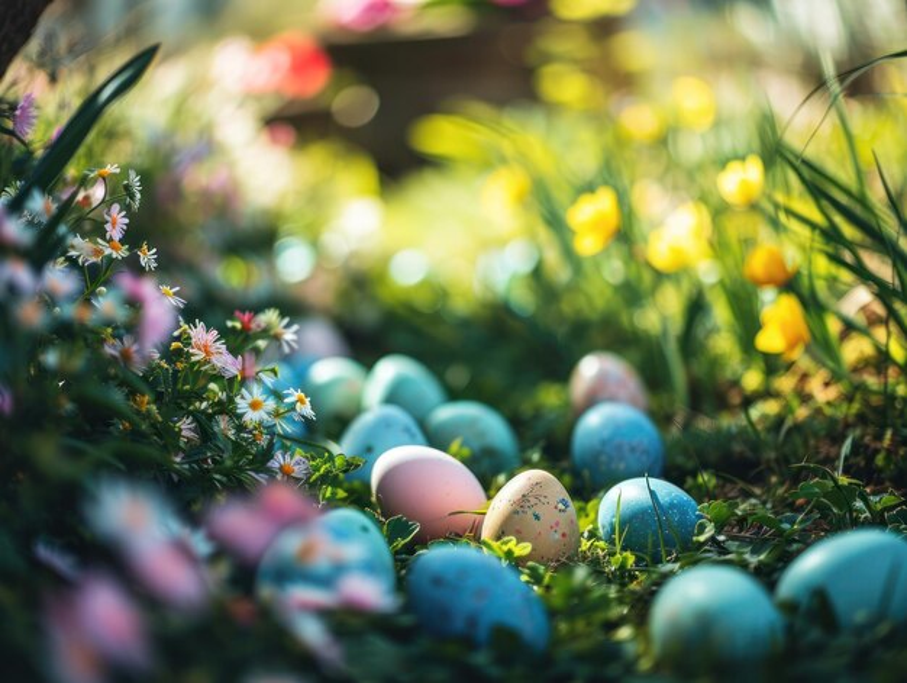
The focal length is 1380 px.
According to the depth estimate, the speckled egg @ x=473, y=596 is 52.7 cm from the camera.
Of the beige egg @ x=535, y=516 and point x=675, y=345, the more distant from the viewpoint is point x=675, y=345.
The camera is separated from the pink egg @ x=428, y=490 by 63.3 cm.
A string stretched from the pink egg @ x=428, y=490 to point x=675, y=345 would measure 23.7 cm.
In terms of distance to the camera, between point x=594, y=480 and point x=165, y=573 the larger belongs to point x=594, y=480.
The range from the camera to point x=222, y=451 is 58.6 cm.
